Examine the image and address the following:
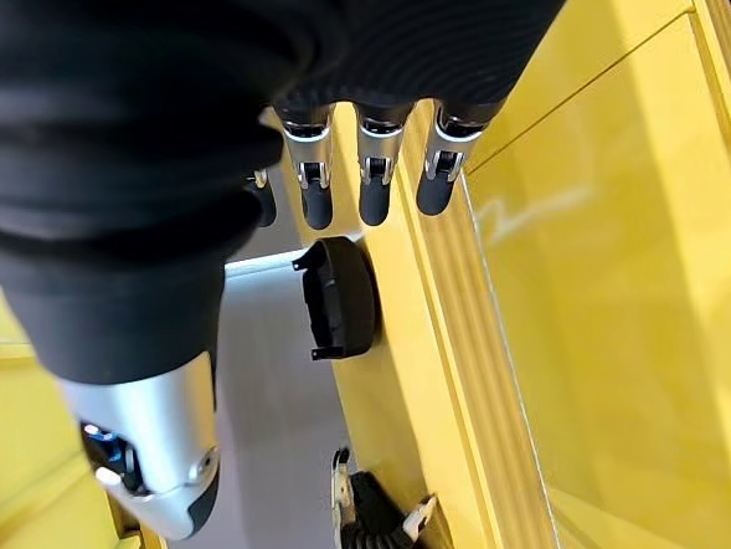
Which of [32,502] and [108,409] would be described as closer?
[108,409]

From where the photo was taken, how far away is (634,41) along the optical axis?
362mm

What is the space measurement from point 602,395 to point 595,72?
1.296 feet

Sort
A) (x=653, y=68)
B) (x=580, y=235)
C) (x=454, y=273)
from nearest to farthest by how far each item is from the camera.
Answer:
(x=454, y=273) < (x=653, y=68) < (x=580, y=235)

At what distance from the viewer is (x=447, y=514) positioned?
0.299 meters

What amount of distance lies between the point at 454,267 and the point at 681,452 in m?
0.430

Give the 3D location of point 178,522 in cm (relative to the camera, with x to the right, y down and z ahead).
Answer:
(-4.1, 5.5, 8.4)

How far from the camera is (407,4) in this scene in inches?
2.52

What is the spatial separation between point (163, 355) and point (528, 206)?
0.560 m

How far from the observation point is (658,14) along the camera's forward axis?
0.338 m

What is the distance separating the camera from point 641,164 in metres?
0.393

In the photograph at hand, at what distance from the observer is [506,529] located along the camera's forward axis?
228mm

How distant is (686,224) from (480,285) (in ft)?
0.906

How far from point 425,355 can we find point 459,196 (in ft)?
0.342

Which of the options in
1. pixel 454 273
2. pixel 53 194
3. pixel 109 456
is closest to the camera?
pixel 53 194

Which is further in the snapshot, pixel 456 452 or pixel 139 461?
pixel 456 452

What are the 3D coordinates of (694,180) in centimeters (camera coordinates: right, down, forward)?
(29.4, -8.3, 35.7)

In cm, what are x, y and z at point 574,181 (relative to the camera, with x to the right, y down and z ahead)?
(24.4, -10.8, 46.8)

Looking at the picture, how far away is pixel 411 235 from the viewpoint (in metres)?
0.235

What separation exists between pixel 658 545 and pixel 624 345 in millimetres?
294

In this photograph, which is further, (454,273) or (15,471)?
(15,471)

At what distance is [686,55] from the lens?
0.328 meters

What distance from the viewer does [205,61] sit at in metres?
0.048
